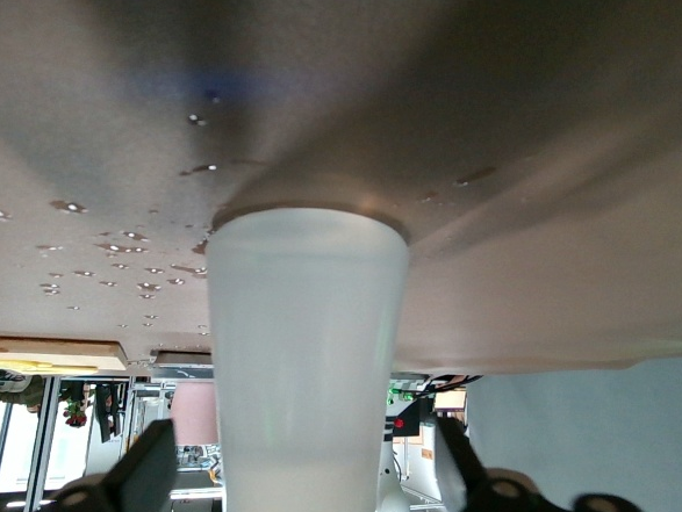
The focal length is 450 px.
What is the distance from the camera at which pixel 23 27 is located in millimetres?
67

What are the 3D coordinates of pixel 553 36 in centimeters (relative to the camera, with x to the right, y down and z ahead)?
(3.3, -3.4, 7.0)

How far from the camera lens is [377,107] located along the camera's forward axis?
0.287ft

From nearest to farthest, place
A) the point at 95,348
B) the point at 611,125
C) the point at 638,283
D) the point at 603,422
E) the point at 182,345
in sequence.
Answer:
the point at 611,125, the point at 638,283, the point at 95,348, the point at 182,345, the point at 603,422

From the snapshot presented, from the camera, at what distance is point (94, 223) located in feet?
0.48

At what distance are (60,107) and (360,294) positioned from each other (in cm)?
8.9

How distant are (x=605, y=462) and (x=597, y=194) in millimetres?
1695

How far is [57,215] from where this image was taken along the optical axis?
140 millimetres

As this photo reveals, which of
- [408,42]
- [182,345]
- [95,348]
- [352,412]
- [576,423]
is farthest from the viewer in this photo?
[576,423]

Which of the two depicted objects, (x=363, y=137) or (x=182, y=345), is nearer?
(x=363, y=137)

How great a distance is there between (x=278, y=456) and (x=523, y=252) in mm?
115

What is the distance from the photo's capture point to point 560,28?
0.222 feet

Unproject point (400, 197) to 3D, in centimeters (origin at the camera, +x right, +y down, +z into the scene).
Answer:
(1.7, -1.6, 12.7)

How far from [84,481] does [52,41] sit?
0.387 feet

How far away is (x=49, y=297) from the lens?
0.26 m

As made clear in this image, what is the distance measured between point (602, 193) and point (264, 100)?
9.5 cm

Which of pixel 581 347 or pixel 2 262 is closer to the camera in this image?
pixel 2 262

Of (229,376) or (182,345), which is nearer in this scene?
(229,376)

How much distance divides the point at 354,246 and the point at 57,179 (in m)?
0.08

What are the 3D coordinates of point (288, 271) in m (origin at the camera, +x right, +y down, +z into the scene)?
(-0.015, 0.004, 0.133)

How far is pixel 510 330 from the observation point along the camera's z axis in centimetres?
39.1

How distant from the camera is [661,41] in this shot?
0.234 ft

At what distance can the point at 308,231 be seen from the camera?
13.3 cm
